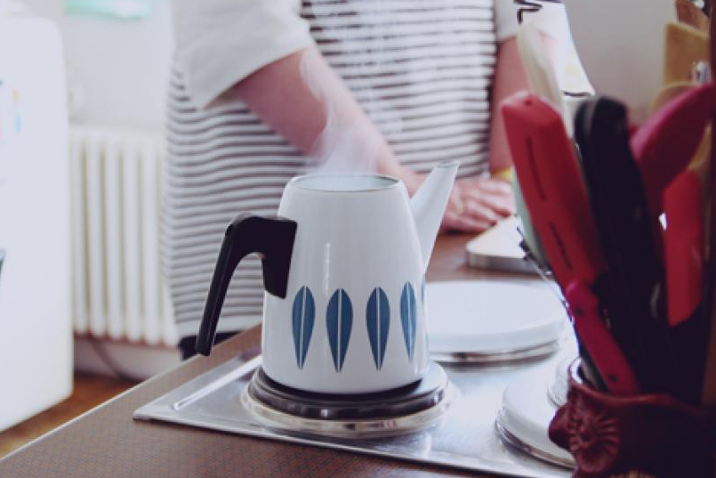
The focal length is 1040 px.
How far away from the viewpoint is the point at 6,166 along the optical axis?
8.45 feet

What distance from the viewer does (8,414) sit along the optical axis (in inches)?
105

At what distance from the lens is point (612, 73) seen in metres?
0.50

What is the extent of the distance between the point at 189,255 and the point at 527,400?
2.51ft

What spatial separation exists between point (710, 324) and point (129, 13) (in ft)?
8.09

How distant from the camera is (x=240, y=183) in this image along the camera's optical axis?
1309mm

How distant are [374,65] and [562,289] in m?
0.85

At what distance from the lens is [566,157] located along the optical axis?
45cm

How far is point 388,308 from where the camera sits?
0.67 metres

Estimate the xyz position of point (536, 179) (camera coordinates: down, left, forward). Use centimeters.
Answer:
(-3, -8, 45)

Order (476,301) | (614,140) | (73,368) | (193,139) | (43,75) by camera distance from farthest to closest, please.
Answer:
(73,368), (43,75), (193,139), (476,301), (614,140)

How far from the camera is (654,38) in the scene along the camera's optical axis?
481mm

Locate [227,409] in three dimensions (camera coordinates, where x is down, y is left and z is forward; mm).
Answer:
(114, 88, 703)

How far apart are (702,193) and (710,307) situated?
6 centimetres

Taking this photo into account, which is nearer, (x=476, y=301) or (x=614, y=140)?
(x=614, y=140)

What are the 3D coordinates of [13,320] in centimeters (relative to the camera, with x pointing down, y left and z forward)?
(20, 87, 264)

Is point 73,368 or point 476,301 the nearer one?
point 476,301

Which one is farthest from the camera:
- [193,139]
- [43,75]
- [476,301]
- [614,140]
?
[43,75]

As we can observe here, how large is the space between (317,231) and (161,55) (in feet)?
7.46

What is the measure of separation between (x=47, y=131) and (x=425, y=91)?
1619 mm

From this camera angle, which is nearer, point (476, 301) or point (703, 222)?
point (703, 222)

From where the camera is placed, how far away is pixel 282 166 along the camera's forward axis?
1.30m

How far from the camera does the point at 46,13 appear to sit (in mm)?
2986
